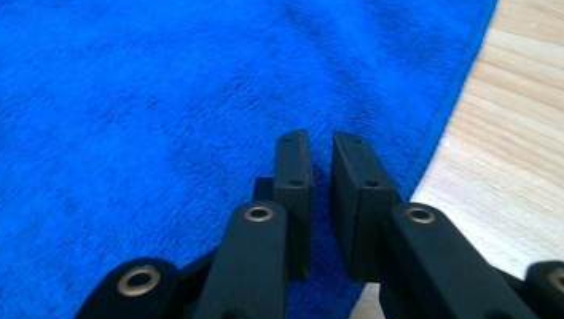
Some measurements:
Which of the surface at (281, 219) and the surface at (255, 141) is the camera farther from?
The surface at (255, 141)
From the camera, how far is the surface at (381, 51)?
6.0 in
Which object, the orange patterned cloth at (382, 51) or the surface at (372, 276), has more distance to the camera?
Orange patterned cloth not visible
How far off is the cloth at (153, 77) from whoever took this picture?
6.1 in
